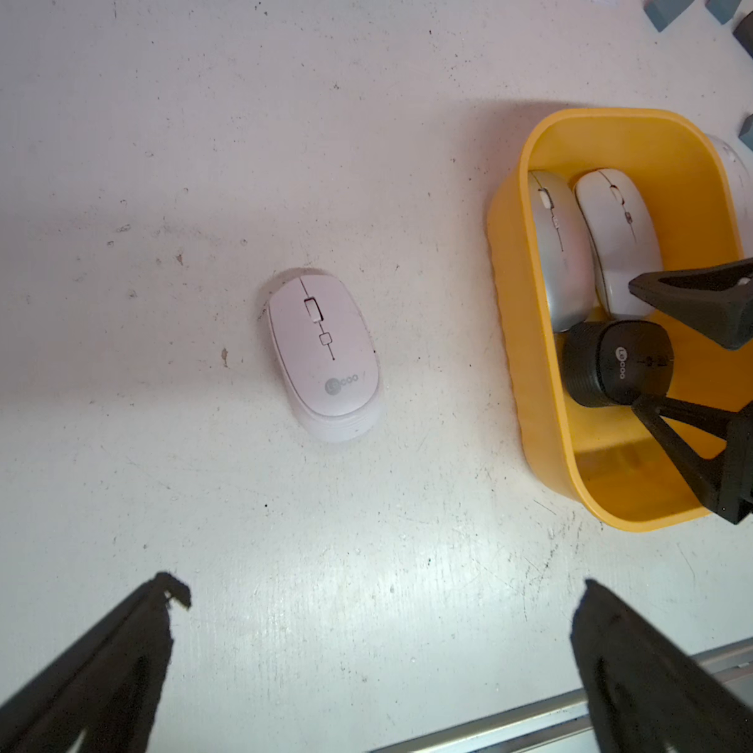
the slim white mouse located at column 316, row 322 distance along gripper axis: 175 mm
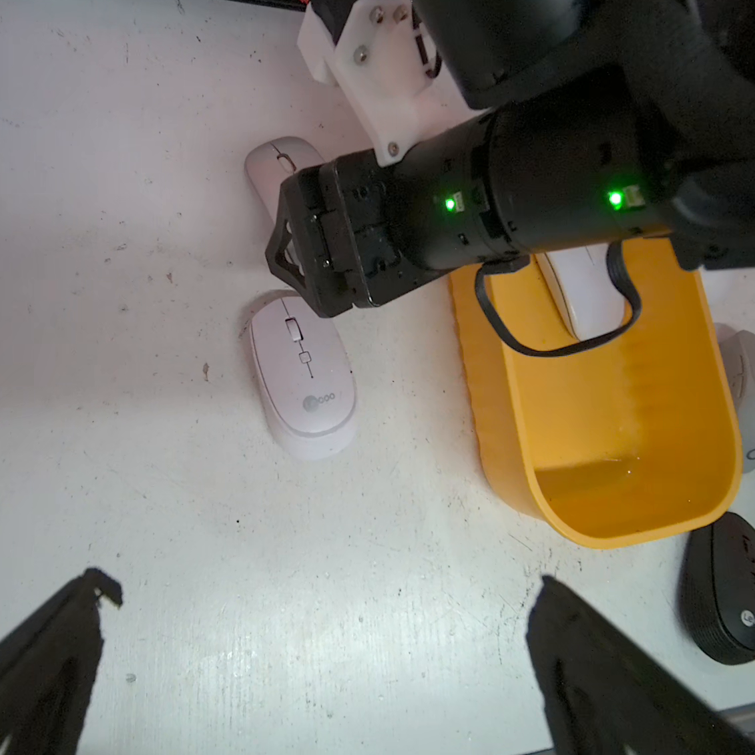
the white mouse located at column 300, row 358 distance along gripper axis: 182 mm
